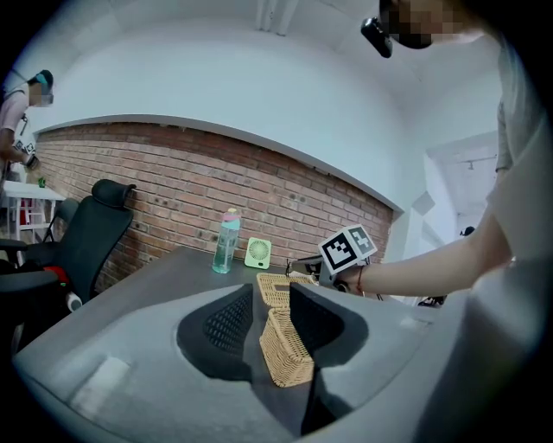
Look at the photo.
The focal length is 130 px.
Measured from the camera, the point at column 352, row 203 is 94 cm away.
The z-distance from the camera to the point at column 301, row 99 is 65 cm.
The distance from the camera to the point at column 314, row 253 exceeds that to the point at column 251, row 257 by 18 cm.
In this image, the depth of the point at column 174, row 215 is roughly 64 cm.
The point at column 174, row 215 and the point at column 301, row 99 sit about 105 cm from each other.
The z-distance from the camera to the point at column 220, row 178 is 70 cm.
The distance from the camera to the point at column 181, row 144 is 62 cm.
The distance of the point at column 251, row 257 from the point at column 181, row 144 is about 79 cm.
